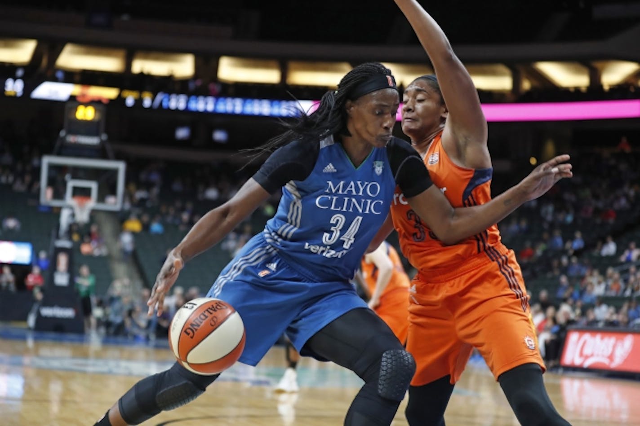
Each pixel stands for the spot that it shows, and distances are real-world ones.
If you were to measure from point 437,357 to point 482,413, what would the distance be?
448cm

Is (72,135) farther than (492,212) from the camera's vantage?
Yes

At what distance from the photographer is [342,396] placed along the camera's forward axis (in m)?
9.57

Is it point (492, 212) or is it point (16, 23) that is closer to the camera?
point (492, 212)

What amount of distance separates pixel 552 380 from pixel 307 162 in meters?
10.6

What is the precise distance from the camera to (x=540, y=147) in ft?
103

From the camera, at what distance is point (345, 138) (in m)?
4.13

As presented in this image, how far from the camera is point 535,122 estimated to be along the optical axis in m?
28.3

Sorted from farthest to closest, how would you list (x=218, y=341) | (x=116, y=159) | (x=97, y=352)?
(x=116, y=159)
(x=97, y=352)
(x=218, y=341)

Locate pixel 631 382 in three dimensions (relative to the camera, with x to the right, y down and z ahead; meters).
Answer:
(5.08, 2.76, 13.40)

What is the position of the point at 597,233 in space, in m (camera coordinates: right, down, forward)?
(8.15, 0.61, 24.20)

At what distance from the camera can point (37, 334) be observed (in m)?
17.3

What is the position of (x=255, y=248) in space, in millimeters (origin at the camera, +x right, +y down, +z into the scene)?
(-332, 179, 4211)

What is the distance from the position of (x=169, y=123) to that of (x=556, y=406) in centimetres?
2666

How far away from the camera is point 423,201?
4082 mm

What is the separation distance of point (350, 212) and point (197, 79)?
2891 centimetres

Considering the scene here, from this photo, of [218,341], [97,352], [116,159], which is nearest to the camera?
[218,341]

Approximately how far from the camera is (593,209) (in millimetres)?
25516

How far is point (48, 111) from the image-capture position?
3188 centimetres

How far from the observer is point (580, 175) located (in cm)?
2816

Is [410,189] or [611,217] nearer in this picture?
[410,189]

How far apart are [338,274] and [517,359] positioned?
949 millimetres

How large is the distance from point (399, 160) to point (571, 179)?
25.7 m
